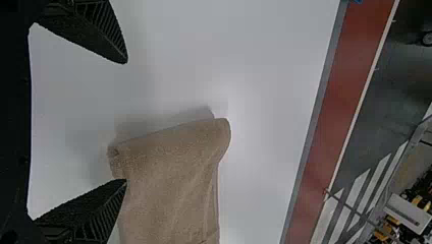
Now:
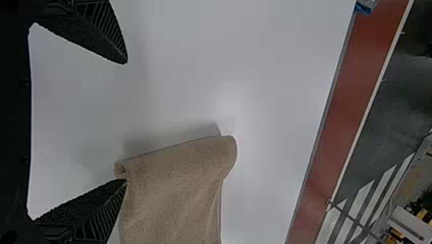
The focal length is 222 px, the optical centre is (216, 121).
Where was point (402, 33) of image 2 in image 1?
[394, 21]
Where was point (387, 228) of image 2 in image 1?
[384, 215]
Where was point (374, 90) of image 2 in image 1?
[367, 80]
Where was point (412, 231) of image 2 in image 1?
[407, 217]
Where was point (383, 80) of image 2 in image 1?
[376, 69]
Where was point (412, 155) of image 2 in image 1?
[406, 142]
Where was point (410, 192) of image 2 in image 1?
[404, 180]
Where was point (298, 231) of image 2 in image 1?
[296, 221]
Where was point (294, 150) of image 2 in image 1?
[289, 135]
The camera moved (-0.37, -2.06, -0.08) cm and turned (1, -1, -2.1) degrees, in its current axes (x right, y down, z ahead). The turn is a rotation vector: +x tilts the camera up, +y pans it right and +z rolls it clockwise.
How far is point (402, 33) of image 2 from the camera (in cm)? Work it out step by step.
In image 1: (394, 21)
Lens distortion: small
Without the rotation = (394, 21) rotated by (-1, 1, 2.1) degrees = (403, 31)
Parallax in y = 31 - 33 = -2 px, too small to triangulate
Estimated depth ≈ 240.6 cm
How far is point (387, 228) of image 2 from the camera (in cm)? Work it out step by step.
In image 1: (384, 215)
Lens distortion: small
Without the rotation = (384, 215) rotated by (-1, 1, 2.1) degrees = (388, 227)
Parallax in x = 388 - 387 = 1 px, too small to triangulate
Estimated depth ≈ 660.5 cm
